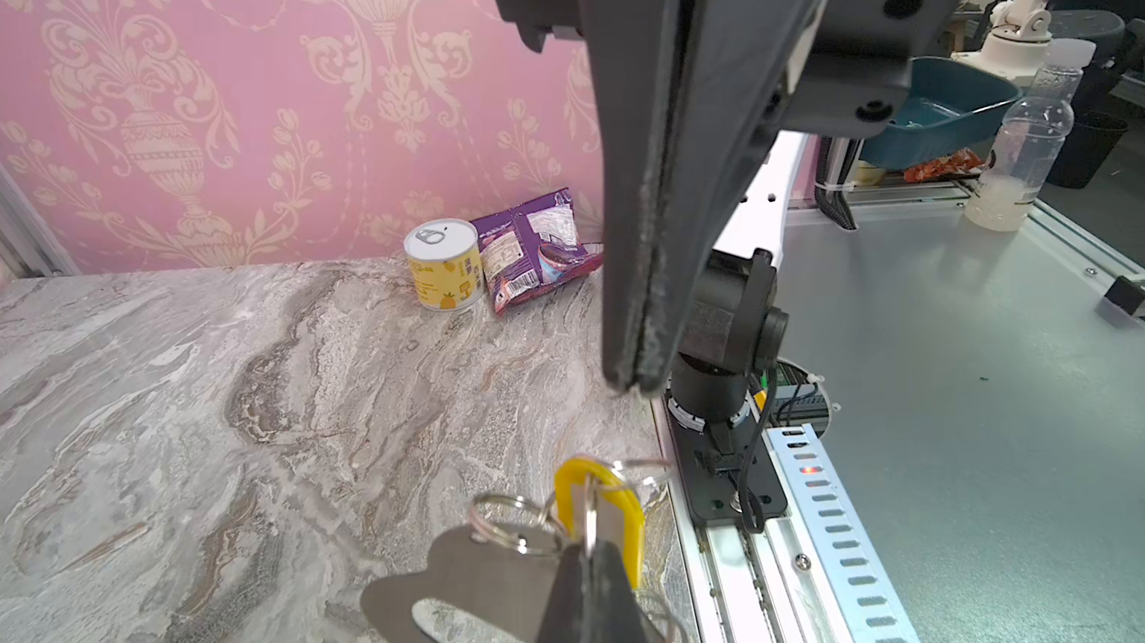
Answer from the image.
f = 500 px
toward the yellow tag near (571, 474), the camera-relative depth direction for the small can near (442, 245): closer
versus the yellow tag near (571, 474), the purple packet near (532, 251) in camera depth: farther
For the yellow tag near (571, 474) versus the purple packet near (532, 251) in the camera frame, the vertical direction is down.
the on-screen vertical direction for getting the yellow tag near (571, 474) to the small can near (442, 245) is up
